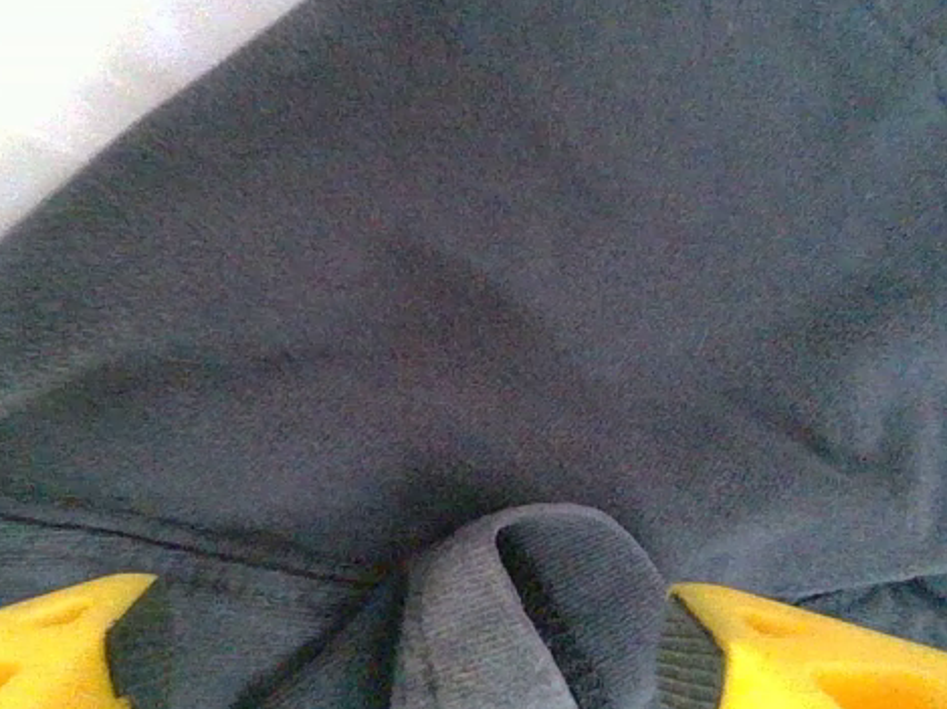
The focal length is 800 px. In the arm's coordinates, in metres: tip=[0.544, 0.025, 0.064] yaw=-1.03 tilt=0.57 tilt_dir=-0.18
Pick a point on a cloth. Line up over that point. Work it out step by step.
Cloth: at (635, 203)
Going straight down, the gripper lands at: (310, 522)
Error right in the picture ≈ 0.063 m
Error up in the picture ≈ 0.057 m
Picture right, in the arm's axes = (cos(yaw), sin(yaw)) = (cos(-1.03), sin(-1.03)) = (0.515, -0.857)
Picture up, in the arm's axes = (-sin(yaw), cos(yaw)) = (0.857, 0.515)
Move = error right * picture right + error up * picture up = 0.063 * (0.515, -0.857) + 0.057 * (0.857, 0.515) = (0.081, -0.025) m
Target = tip + move = (0.544, 0.025) + (0.081, -0.025) = (0.625, 0.000) m
Distance to move = sqrt(0.081^2 + (-0.025)^2) = 0.085 m
Lined up before the move (within 0.02 m)? 0.085 >= 0.02, so no
